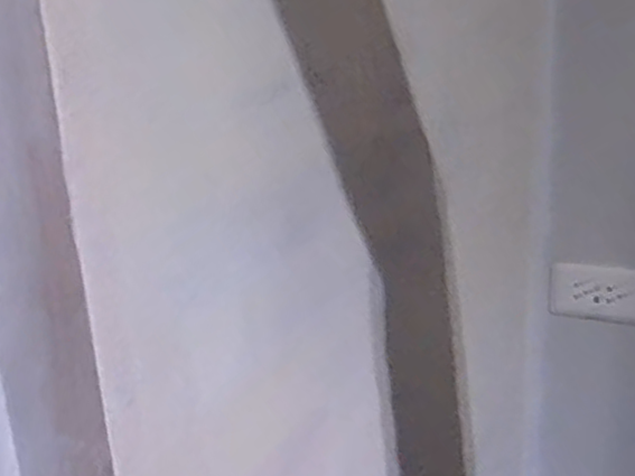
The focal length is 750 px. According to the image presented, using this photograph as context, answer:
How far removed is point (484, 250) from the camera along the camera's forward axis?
0.990 m

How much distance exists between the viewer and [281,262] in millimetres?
403

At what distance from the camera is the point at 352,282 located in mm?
477

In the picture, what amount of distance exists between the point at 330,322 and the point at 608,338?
0.643 metres

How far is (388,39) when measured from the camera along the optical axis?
482 mm

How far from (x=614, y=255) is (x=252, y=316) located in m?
0.681

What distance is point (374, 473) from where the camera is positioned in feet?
1.795

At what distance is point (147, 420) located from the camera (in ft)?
1.010

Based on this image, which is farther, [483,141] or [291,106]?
[483,141]

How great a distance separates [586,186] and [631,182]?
0.182 feet

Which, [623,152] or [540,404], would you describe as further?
[540,404]

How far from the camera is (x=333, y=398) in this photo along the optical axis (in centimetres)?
46.7

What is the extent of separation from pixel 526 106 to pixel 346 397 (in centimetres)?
52.9

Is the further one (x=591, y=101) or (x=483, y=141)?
(x=483, y=141)

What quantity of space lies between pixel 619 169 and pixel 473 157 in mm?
180

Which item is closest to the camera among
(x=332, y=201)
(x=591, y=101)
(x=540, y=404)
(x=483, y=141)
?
(x=332, y=201)

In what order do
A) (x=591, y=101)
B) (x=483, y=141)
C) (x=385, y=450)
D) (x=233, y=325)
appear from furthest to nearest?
(x=483, y=141) > (x=591, y=101) > (x=385, y=450) > (x=233, y=325)

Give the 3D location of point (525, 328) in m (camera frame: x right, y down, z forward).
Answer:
(0.287, 0.125, 1.015)

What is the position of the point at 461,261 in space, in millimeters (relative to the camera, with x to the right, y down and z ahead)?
(196, 32, 1006)

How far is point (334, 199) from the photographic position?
44.3 cm

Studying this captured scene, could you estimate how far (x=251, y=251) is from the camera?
375 millimetres

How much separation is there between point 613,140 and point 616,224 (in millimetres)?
115

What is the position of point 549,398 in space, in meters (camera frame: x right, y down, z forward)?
(0.326, 0.225, 1.038)
